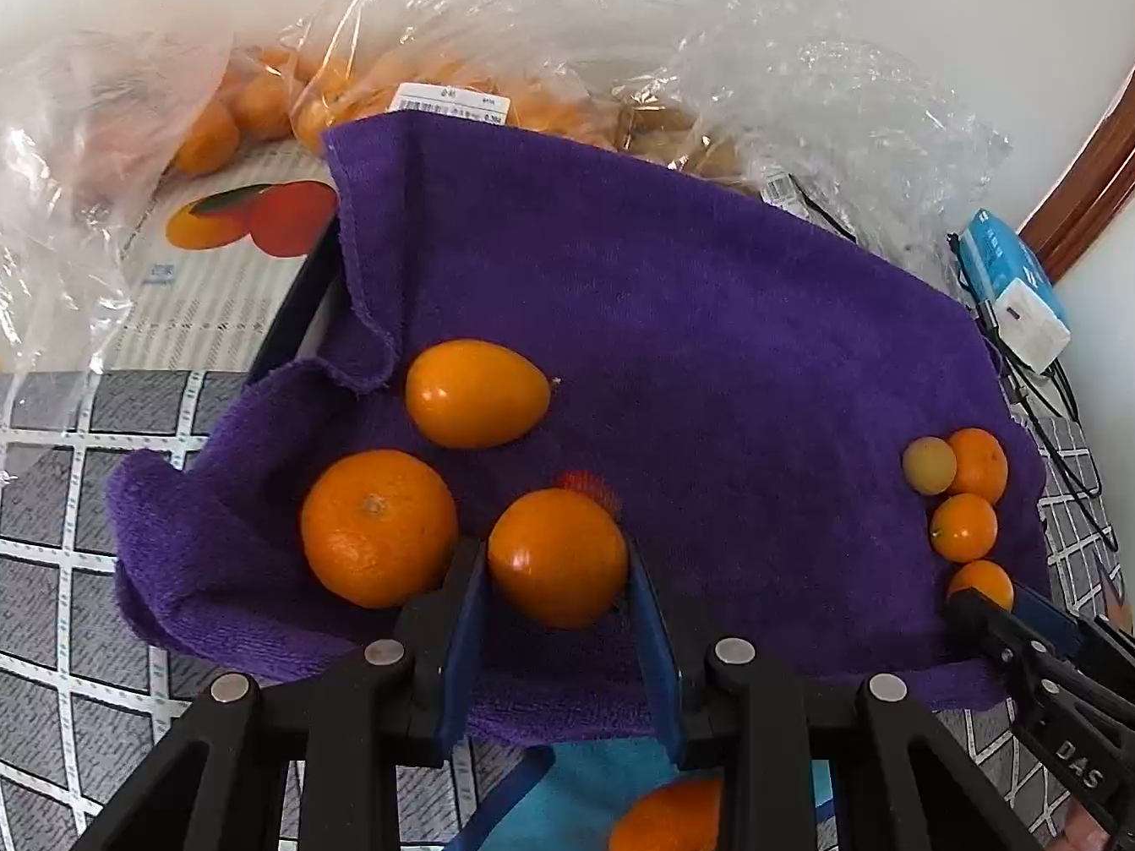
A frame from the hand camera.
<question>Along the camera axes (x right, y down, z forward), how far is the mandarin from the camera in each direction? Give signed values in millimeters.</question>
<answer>[-40, 24, 111]</answer>
